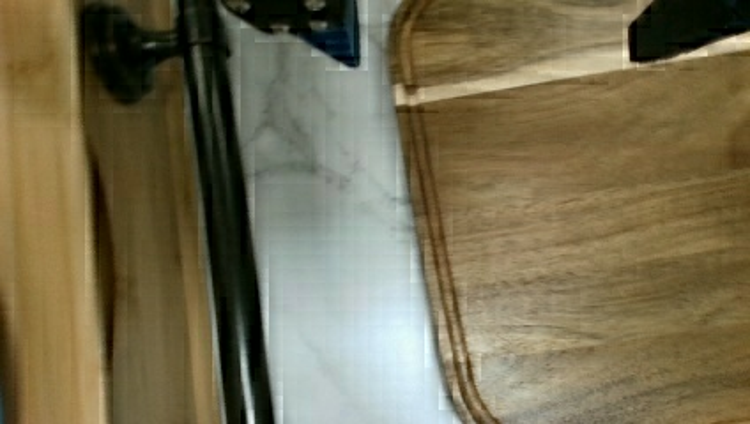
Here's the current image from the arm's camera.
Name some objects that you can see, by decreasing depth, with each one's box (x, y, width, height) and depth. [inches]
wooden cutting board: [391, 0, 359, 424]; 12.8 in
black metal rail: [83, 0, 191, 424]; 10.6 in

